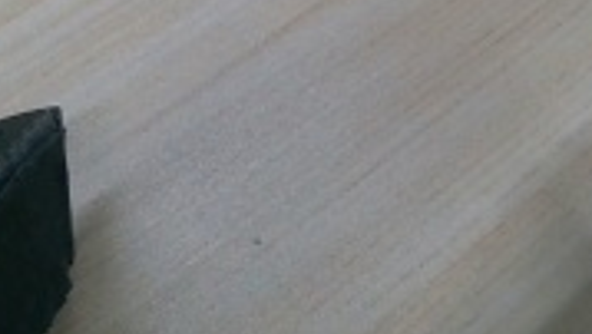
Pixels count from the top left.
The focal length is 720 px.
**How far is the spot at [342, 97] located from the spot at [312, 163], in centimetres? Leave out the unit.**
1.3

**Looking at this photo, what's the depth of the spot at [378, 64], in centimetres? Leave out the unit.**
11.9

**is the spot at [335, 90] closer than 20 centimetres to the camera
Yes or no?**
yes

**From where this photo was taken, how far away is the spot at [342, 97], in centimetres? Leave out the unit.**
11.7

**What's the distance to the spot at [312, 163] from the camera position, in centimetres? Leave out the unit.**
11.2

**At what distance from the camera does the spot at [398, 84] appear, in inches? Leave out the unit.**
4.6

